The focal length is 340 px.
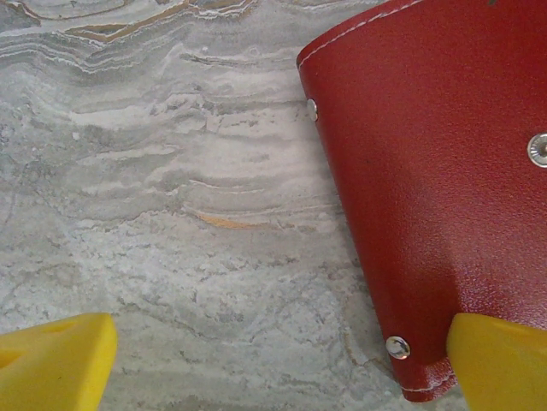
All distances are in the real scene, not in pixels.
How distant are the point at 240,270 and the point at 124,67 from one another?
81 mm

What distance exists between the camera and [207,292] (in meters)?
0.105

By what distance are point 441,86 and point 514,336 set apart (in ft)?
0.210

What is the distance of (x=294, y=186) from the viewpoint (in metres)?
0.109

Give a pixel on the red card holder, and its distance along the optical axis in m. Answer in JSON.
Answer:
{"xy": [427, 171], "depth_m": 0.089}

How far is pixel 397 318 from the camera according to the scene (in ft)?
0.303

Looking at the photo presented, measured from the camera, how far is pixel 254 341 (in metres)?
0.103

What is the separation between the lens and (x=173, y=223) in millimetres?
108

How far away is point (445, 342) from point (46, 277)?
0.400 ft

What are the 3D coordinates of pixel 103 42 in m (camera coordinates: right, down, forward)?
(-0.062, -0.058, 0.118)

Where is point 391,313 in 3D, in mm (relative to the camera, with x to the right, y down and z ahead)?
(32, 30, 93)

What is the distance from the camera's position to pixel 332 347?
0.102 m

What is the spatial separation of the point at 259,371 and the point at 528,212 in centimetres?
8.7

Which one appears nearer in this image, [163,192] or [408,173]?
[408,173]

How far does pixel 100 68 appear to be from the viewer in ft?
0.382

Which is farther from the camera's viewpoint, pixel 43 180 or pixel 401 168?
pixel 43 180

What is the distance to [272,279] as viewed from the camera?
105 millimetres

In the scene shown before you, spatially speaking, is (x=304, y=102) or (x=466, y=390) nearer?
(x=466, y=390)
